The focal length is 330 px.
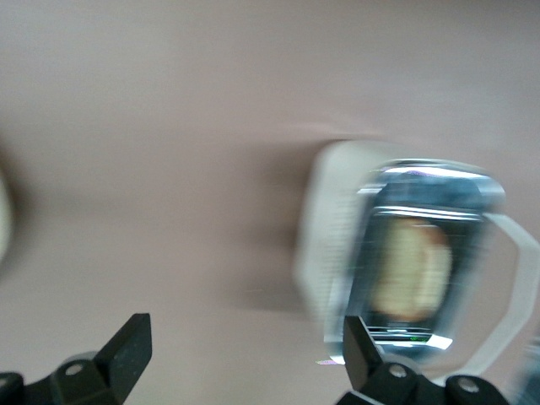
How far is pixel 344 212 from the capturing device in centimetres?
36.9

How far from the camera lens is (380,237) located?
1.086 ft

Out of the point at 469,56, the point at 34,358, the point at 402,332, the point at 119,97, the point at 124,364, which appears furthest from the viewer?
the point at 34,358

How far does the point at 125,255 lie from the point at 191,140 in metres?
0.200

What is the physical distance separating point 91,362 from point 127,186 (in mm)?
381

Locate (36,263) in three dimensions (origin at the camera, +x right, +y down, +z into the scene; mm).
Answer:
(-342, 87, 470)

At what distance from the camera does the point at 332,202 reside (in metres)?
0.413

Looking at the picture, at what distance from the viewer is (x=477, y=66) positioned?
18.70 inches

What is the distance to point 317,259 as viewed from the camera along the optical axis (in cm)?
44.4

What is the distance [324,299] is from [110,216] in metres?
0.319

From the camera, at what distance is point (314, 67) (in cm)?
44.4

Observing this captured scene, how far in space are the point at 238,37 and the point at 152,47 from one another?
4.32 inches

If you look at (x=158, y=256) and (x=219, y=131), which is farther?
(x=158, y=256)

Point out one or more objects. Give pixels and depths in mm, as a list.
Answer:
- toaster [337,229]: 383 mm
- bread [411,272]: 355 mm

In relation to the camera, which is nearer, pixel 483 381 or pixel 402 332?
pixel 483 381

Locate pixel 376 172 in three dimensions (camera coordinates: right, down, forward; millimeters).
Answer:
(104, -31, 325)

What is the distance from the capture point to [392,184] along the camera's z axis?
0.317 m

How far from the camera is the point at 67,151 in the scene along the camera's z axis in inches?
16.98
